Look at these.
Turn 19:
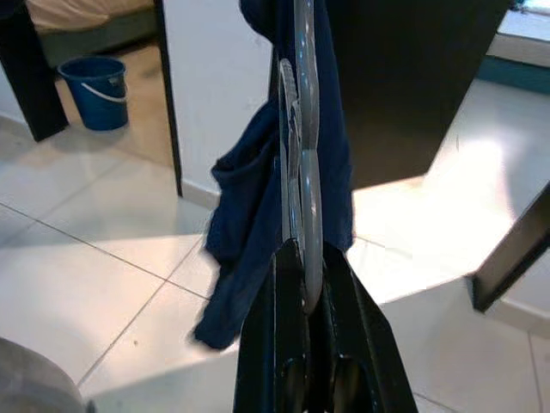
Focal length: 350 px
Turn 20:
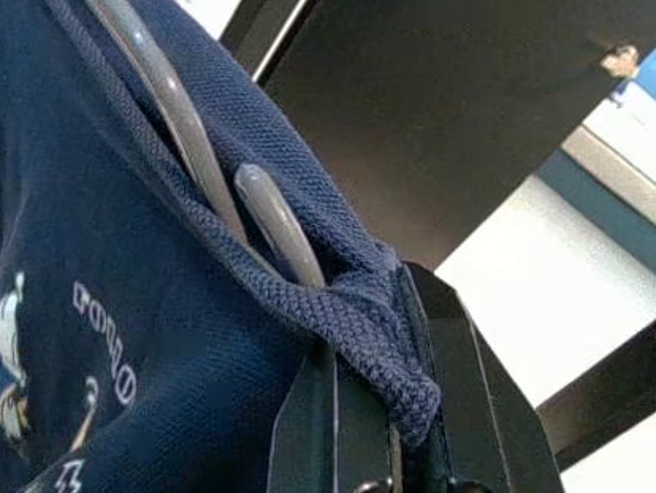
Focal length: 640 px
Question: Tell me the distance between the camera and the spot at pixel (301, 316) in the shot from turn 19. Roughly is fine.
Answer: 3 inches

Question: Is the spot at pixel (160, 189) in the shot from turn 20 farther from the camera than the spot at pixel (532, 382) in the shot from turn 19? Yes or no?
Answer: no

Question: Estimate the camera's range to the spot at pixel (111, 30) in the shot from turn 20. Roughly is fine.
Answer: 4 inches

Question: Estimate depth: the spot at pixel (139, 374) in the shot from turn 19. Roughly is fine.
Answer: 34 inches

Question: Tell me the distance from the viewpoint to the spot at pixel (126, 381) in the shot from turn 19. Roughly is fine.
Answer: 33 inches

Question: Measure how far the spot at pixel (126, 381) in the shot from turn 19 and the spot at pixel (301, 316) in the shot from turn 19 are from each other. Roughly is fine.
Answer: 38 inches

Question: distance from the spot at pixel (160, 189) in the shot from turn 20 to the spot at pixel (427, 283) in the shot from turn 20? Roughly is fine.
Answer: 2 inches

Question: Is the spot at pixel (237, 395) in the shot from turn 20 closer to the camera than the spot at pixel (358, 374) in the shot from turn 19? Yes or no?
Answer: no

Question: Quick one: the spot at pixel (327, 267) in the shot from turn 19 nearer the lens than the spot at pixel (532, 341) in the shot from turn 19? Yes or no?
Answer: yes

